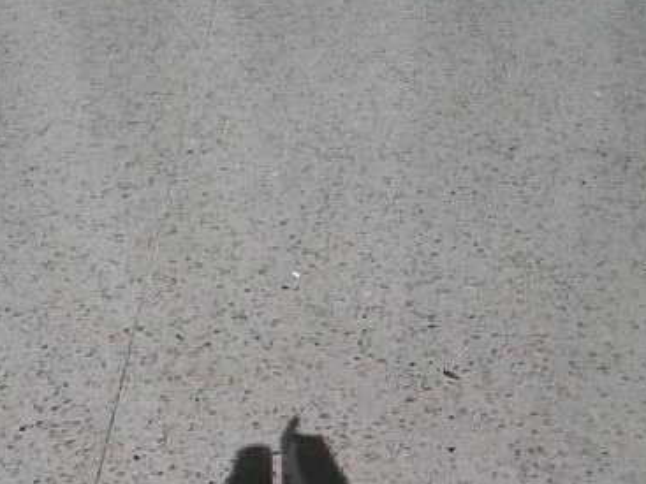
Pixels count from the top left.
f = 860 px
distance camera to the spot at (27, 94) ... 48.5 centimeters
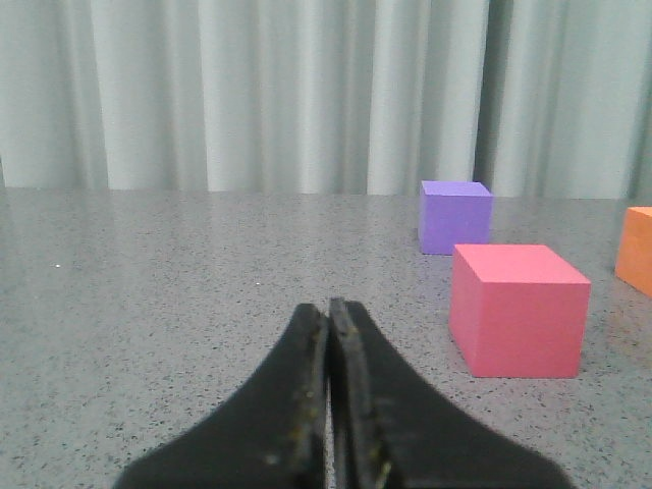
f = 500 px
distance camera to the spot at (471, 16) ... 64.2 centimeters
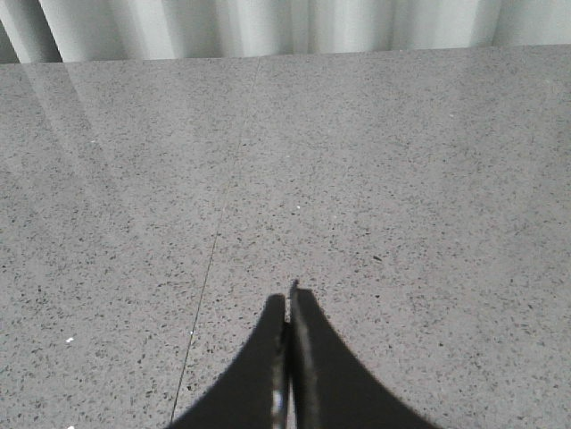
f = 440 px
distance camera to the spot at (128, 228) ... 35.9 centimeters
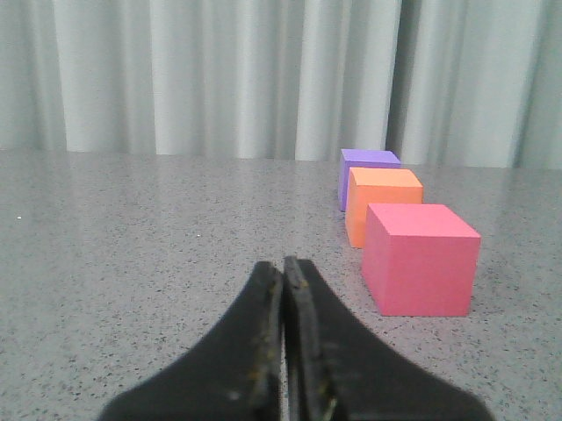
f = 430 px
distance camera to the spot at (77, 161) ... 65.2 centimeters
